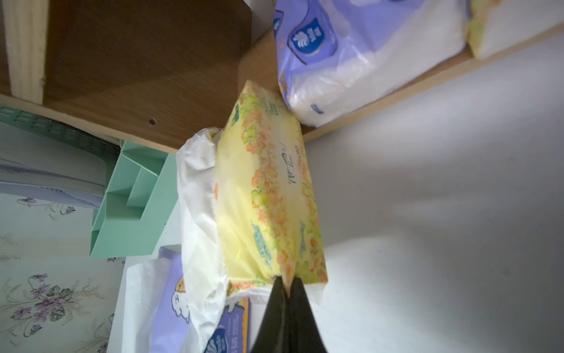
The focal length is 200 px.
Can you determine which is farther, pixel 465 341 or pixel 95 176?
pixel 95 176

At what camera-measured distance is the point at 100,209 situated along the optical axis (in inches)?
13.75

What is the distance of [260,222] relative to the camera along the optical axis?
0.092 m

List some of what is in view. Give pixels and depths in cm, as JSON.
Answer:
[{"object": "pale yellow pack", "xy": [262, 195], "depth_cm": 9.5}]

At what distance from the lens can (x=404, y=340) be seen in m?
0.112

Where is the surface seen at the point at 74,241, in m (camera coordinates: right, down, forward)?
(-0.499, 0.147, 0.472)

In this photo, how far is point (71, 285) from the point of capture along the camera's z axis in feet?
1.509

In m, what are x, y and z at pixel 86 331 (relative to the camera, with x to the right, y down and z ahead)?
(-0.465, 0.344, 0.468)

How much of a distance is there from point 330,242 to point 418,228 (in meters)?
0.058

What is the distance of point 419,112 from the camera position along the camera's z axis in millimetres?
127

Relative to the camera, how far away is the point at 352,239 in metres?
0.141

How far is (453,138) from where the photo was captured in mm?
114

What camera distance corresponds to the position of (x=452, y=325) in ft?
0.332

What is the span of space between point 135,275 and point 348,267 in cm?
17.9

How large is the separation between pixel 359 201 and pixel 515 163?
78mm

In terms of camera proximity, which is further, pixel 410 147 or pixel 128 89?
pixel 128 89

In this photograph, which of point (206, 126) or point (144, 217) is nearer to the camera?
point (206, 126)

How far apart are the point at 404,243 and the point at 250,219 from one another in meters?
0.095
